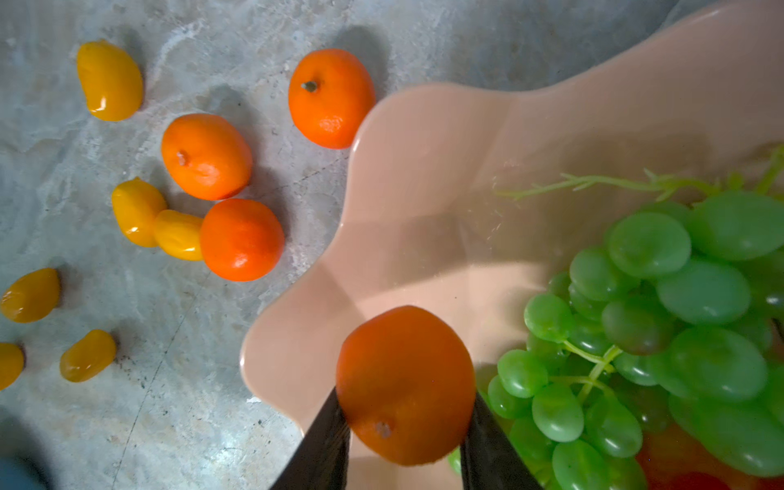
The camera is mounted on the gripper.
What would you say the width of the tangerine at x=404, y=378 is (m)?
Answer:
0.037 metres
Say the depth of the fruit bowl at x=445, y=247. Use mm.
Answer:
132 millimetres
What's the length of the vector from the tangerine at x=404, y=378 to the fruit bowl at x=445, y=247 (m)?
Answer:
0.072 metres
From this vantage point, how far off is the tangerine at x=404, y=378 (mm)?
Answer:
70 millimetres
